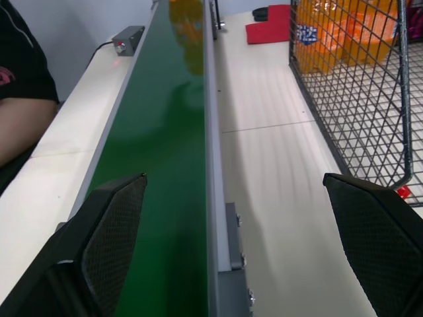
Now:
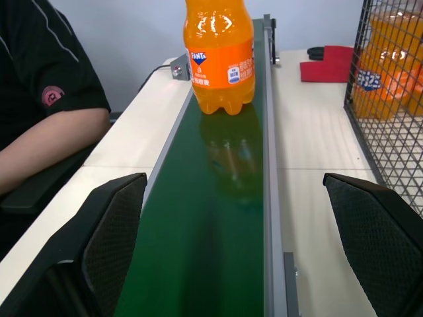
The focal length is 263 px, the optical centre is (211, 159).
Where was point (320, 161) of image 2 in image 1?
[268, 119]
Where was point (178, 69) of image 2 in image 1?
[121, 45]
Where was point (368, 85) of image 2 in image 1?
[306, 39]
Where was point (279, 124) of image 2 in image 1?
[228, 88]
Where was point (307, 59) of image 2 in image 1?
[253, 21]
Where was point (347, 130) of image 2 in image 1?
[292, 86]
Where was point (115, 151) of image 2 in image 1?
[64, 137]
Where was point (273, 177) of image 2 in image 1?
[214, 136]
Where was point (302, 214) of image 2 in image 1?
[253, 171]
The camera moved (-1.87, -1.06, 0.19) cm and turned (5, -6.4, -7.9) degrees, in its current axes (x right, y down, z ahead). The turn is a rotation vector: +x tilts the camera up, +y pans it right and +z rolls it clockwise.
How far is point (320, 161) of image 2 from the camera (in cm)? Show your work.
In image 1: (268, 119)
Lens distortion: small
Corrected for the turn = (268, 119) rotated by (-5, 6.4, 7.9) degrees = (303, 152)
Shift in x = 303 - 320 = -17 px
Pixels from centre = 303 - 211 = 92 px
Depth = (focal length * move right - pixels from centre * move ahead) / shift = (263 * (-1.87) - 92 * 0.19) / (-17) = (-491.81 - 17.48) / (-17) = -509.29 / (-17) = 30.0 cm
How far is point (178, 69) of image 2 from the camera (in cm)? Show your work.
In image 1: (121, 45)
Lens distortion: small
Corrected for the turn = (121, 45) rotated by (-5, 6.4, 7.9) degrees = (169, 65)
Shift in x = 169 - 178 = -9 px, too small to triangulate
Depth by eye ≈ 52.7 cm
